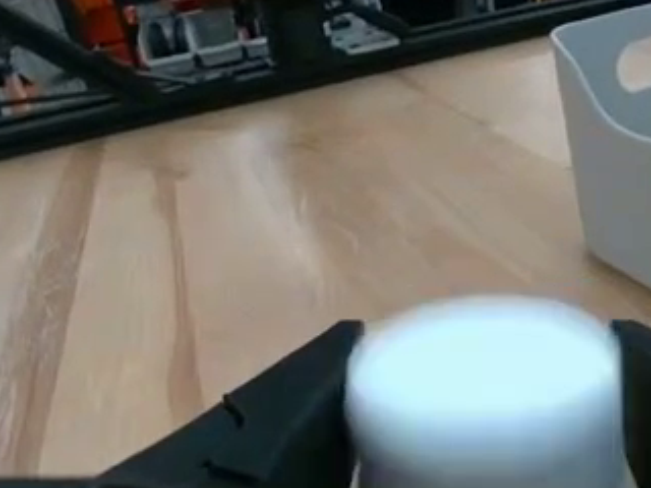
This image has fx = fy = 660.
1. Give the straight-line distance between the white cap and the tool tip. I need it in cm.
about 3.0 centimeters
